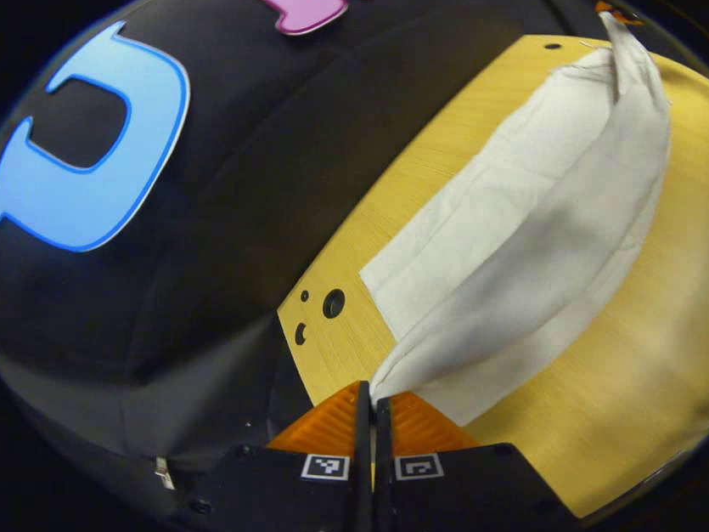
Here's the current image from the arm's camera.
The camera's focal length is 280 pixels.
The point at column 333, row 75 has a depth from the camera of 0.289 m.
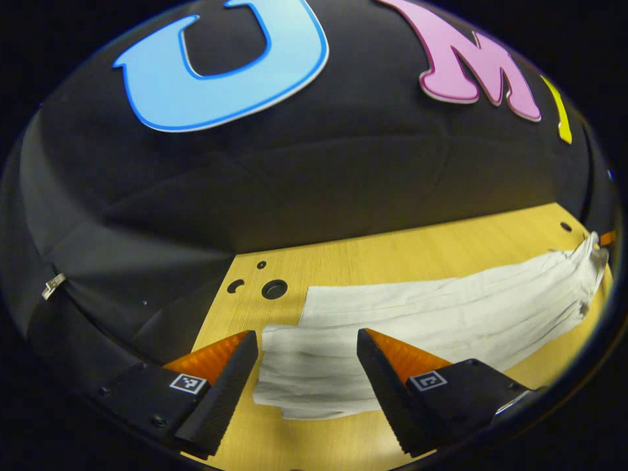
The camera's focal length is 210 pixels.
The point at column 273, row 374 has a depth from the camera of 0.235 m.
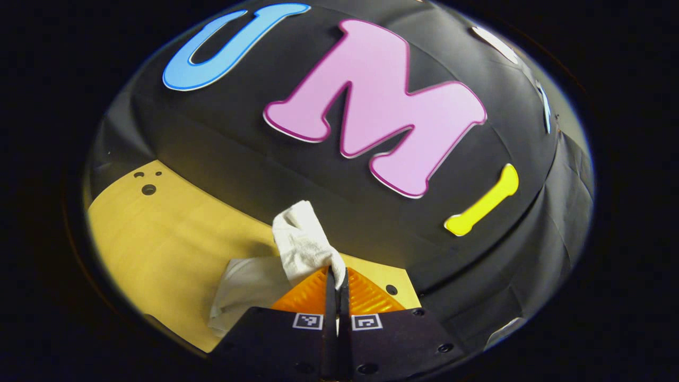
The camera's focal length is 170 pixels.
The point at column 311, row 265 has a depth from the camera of 0.138 m.
